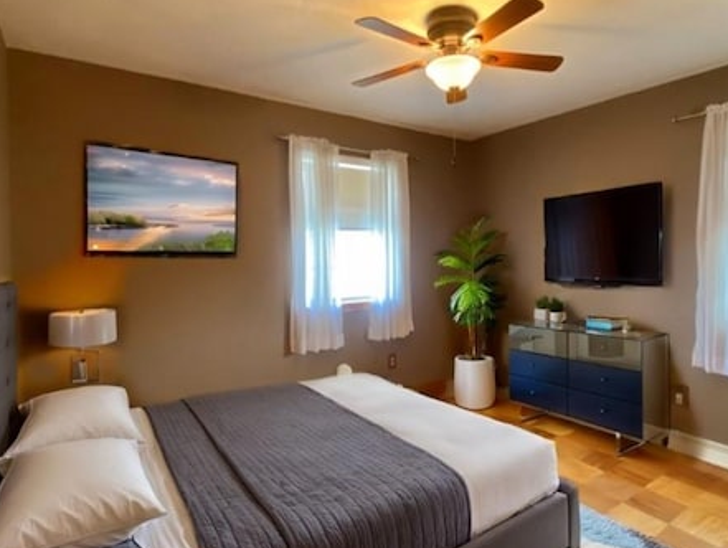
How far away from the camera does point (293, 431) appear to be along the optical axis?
2223mm

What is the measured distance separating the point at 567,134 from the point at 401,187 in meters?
1.52

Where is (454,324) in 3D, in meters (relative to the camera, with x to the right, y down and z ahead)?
(0.97, 0.51, 4.59)

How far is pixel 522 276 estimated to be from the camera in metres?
4.21

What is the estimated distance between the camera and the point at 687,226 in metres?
2.92

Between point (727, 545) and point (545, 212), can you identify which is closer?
point (727, 545)

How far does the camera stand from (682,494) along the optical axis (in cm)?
247

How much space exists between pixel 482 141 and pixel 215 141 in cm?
265

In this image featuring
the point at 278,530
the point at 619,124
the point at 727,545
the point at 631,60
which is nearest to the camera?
the point at 278,530

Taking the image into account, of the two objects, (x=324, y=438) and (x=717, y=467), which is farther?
(x=717, y=467)

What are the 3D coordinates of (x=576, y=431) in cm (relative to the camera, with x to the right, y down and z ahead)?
(171, 125, 346)

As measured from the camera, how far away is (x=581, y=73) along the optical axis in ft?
9.46

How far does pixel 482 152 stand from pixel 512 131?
0.43m

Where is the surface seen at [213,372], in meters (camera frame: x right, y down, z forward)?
(-1.06, 0.70, 3.46)

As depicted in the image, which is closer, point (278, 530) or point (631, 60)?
point (278, 530)

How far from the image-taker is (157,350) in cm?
327

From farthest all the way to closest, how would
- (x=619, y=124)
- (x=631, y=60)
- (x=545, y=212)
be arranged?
1. (x=545, y=212)
2. (x=619, y=124)
3. (x=631, y=60)

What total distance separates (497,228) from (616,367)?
73.4 inches

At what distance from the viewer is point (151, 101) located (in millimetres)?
3200

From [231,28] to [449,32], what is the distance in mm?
1188

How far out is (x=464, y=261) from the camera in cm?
423

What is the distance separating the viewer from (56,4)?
92.1 inches

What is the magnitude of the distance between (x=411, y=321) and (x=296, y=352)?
1103mm
